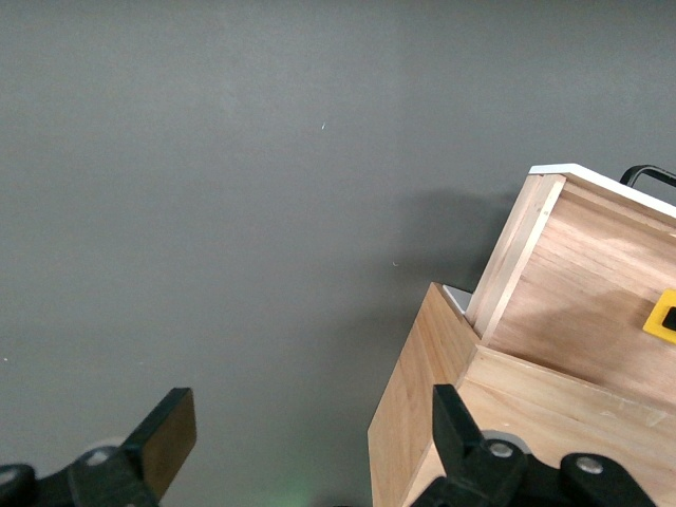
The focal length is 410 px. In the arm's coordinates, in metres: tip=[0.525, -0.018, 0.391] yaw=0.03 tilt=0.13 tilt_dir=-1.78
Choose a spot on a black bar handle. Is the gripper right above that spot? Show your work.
Black bar handle: pixel (632, 173)
Spot straight below the gripper: (342, 241)
Offset right in the picture ≈ 0.282 m
Offset up in the picture ≈ 0.089 m
Picture right, in the arm's axes = (cos(yaw), sin(yaw)) = (cos(0.03), sin(0.03)) = (1.000, 0.030)
Picture up, in the arm's axes = (-sin(yaw), cos(yaw)) = (-0.030, 1.000)
Move = offset right * picture right + offset up * picture up = 0.282 * (1.000, 0.030) + 0.089 * (-0.030, 1.000) = (0.279, 0.097) m
New position = tip + move = (0.525, -0.018) + (0.279, 0.097) = (0.804, 0.079) m
Distance to move = sqrt(0.279^2 + 0.097^2) = 0.295 m
Lined up (within 0.02 m)? 0.295 >= 0.02, so no
